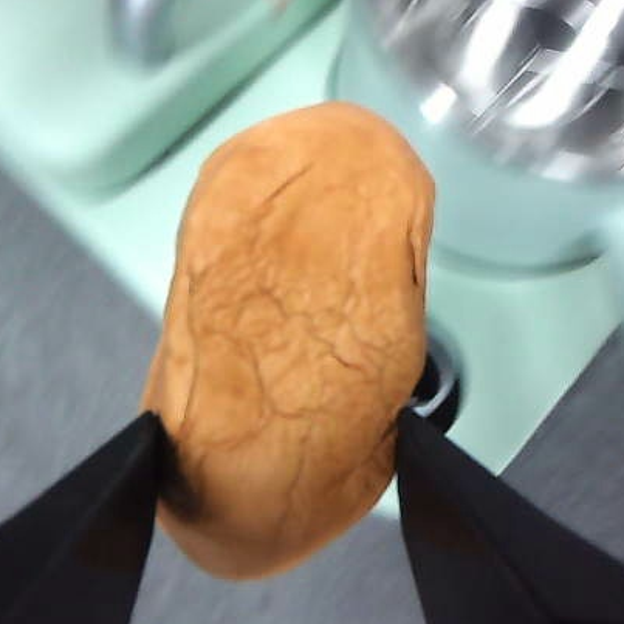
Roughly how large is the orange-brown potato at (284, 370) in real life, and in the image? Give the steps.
True span ≈ 8.2 cm
Endpoints: (239, 578), (344, 103)
Apparent span = √((344 - 239)² + (578 - 103)²) = 486 px
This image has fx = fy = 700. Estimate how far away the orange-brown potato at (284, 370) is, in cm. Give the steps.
Depth = focal length × true span / apparent span = 700 × 8.2 / 486 = 11.8 cm
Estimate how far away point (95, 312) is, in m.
0.336
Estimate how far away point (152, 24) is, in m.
0.258
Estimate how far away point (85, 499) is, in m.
0.090
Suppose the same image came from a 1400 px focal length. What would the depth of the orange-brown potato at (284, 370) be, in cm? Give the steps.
Depth = focal length × true span / apparent span = 1400 × 8.2 / 486 = 23.6 cm
